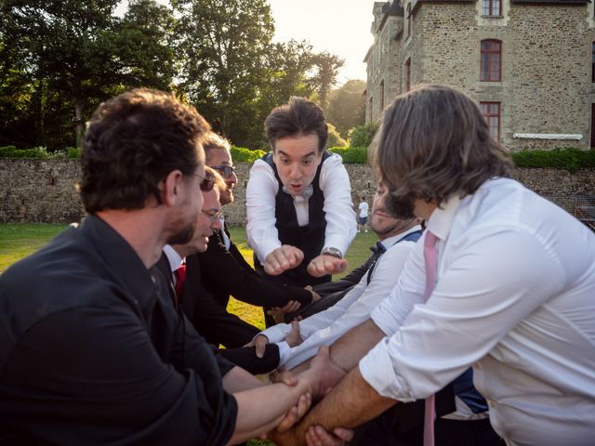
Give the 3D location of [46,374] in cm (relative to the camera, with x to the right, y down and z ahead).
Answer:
(-70, 43, 145)

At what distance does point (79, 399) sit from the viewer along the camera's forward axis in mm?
1475

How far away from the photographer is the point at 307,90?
4331 centimetres

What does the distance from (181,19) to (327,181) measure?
3787 cm

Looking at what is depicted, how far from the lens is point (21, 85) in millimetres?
35875

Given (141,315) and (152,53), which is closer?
(141,315)

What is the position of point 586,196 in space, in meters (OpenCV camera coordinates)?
(14.23, -1.31, 25.48)

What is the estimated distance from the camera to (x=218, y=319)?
3.58 meters

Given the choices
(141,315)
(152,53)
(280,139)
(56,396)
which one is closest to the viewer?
(56,396)

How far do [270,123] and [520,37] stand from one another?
2771cm

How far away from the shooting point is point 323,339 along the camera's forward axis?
301cm

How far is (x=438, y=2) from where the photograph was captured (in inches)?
1049

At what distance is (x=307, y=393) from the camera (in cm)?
242

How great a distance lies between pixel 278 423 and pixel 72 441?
37.4 inches

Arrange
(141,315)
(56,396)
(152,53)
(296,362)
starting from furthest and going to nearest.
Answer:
(152,53) → (296,362) → (141,315) → (56,396)

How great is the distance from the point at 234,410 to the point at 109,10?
1583 inches

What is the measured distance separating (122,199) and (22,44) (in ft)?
126

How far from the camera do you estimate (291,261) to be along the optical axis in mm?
3346

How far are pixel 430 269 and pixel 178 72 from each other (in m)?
38.6

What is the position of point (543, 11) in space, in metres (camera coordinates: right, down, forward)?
(12.96, -11.14, 27.25)

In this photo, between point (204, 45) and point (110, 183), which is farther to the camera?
point (204, 45)

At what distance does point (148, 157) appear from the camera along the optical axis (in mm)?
1819

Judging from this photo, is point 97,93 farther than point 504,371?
Yes
